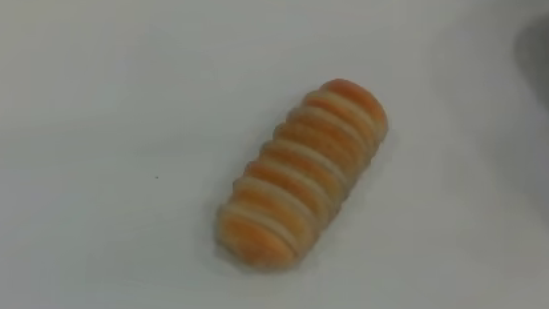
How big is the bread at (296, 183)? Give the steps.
Physical size ~ 14.3 cm
Opposite edges: (238, 261), (366, 91)
Size in pixels = sqrt((366 - 238)**2 + (261 - 91)**2) = 213 px
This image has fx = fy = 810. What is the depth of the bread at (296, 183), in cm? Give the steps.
Depth = focal length * physical size / size in pixels = 810 * 14.3 / 213 = 54.4 cm
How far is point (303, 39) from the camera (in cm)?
60.8
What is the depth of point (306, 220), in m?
0.501
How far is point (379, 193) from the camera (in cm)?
55.3
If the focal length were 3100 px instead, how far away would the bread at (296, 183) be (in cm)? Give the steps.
Depth = focal length * physical size / size in pixels = 3100 * 14.3 / 213 = 208.1 cm
